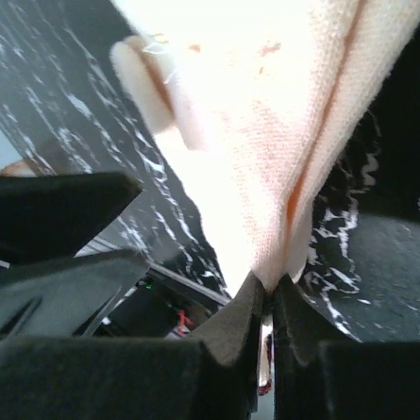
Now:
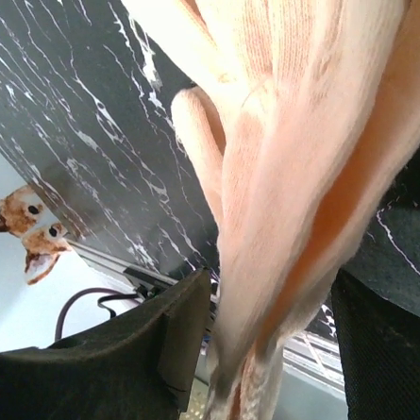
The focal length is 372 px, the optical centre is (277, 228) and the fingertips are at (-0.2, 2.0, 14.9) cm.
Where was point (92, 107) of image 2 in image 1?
[85, 64]
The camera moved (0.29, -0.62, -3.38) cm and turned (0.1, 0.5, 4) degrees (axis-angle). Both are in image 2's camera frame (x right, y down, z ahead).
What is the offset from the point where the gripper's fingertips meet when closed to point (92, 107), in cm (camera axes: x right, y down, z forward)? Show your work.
In image 1: (85, 64)
Lens distortion: small
Corrected for the turn = (85, 64) rotated by (-0.1, -0.5, -4) degrees = (70, 78)
Parallax in y = 78 - 107 = -29 px
Pixels from centre = 78 - 228 = -150 px
Depth = (focal length * move down - pixels from centre * move ahead) / parallax = (372 * (-0.62) - (-150) * (-3.38)) / (-29) = (-230.64 - 507) / (-29) = -737.64 / (-29) = 25.4 cm
Right of the camera ~ -12.8 cm
Down from the camera ~ -8.4 cm
Offset = (right, down, depth) - fingertips = (-12.8, -8.4, 25.4) - (-0.2, 2.0, 14.9) = (-12.6, -10.4, 10.5) cm
Between the fingers? no
